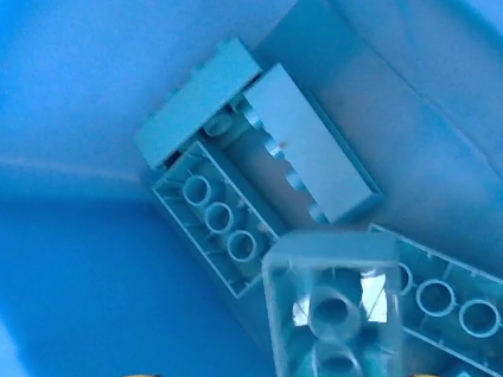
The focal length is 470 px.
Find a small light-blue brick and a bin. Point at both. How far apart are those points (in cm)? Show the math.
Small light-blue brick: pixel (231, 69), depth ≈ 18.6 cm
Bin: pixel (497, 125), depth ≈ 13.0 cm
Gap in the image plane ≈ 8.8 cm
Depth gap = 18.6 - 13.0 = 5.6 cm
Distance = sqrt(gap in the image plane^2 + depth gap^2) = sqrt(8.8^2 + 5.6^2) = 10.4 cm
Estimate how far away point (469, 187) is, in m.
0.18
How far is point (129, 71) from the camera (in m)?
0.18
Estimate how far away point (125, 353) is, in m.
0.15
